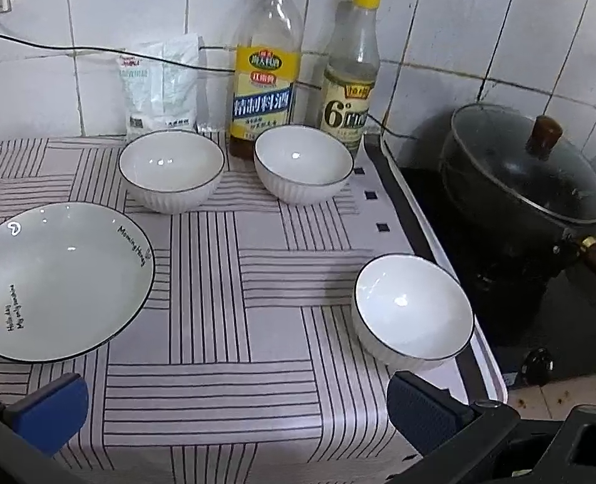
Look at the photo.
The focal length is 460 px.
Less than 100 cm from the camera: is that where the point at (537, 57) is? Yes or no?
yes
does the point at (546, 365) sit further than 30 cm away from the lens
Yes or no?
yes
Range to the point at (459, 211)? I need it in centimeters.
57.1 cm
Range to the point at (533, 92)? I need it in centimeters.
68.7 cm
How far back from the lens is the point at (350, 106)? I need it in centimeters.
56.3 cm
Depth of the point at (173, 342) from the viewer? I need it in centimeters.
40.6 cm
